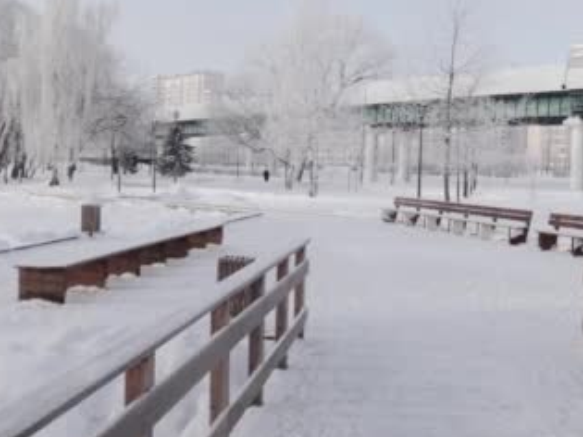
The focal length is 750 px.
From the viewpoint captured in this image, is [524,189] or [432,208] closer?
[432,208]

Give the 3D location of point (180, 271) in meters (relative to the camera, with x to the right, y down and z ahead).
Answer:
(-1.86, 0.90, 13.13)

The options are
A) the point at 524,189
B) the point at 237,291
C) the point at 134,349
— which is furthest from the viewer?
the point at 524,189

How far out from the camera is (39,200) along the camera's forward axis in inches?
1275

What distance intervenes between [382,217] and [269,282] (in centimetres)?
1793

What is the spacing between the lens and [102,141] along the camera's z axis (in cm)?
5524

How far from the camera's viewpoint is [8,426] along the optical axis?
1.84 m

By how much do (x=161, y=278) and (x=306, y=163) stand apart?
3406 centimetres

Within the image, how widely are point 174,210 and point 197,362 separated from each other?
81.6ft

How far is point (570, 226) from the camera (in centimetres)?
1735

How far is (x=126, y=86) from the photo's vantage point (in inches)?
2387

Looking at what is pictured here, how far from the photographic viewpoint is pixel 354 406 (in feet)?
16.9

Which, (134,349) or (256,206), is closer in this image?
(134,349)

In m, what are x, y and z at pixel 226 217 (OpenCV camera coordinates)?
(-2.09, -0.03, 25.18)

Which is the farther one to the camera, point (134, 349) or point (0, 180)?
point (0, 180)

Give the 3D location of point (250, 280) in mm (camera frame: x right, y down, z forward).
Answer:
(-238, 373, 4584)

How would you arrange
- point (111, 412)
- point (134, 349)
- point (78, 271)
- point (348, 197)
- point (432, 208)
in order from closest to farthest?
point (134, 349)
point (111, 412)
point (78, 271)
point (432, 208)
point (348, 197)

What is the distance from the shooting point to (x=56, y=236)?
1768 cm

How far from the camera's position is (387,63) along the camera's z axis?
4518 centimetres

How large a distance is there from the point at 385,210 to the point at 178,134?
43036 millimetres

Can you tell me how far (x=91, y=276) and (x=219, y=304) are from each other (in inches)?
293

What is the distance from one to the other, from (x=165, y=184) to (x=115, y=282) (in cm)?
5354

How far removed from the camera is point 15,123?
49.9 meters
